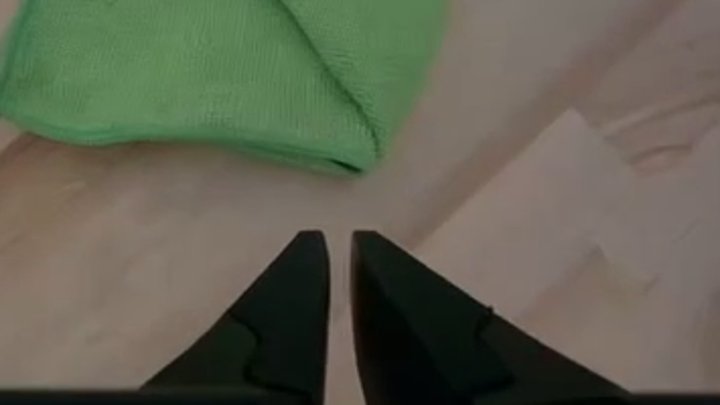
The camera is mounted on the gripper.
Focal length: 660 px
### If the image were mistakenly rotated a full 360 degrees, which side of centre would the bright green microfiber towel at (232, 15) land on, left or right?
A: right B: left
B: left

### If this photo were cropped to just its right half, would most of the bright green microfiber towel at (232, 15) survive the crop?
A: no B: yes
A: no

